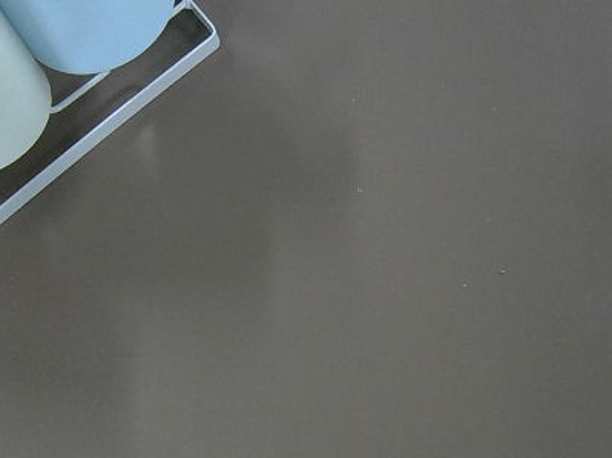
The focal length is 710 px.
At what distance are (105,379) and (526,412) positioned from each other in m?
0.225

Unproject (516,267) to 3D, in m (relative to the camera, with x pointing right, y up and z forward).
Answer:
(0.115, -0.021, 0.383)

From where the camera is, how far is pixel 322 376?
0.378 metres

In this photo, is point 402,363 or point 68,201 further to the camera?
point 68,201

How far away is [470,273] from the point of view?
0.384m

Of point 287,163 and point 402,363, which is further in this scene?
point 287,163

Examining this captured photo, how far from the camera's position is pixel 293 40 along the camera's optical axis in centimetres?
41.5

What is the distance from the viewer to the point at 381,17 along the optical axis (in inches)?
16.33

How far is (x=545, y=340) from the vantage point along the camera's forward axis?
0.374m

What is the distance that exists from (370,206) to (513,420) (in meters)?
0.139

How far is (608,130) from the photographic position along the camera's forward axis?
1.295 ft

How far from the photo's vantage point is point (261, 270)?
0.390 metres

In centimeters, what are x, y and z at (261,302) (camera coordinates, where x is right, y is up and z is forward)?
(-2.4, -4.0, 38.7)

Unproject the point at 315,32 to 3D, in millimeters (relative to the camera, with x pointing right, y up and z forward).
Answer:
(6, 112, 415)

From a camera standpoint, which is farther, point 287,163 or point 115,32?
point 287,163

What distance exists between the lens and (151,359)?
385mm

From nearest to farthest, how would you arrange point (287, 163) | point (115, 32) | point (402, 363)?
1. point (115, 32)
2. point (402, 363)
3. point (287, 163)

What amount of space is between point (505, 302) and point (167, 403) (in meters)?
0.189

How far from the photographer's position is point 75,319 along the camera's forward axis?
1.283 feet

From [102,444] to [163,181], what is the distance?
0.476ft

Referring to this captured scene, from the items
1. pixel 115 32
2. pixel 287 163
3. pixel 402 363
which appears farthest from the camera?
pixel 287 163

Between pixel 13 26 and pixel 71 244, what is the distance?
0.130m

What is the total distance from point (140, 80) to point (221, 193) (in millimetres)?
80
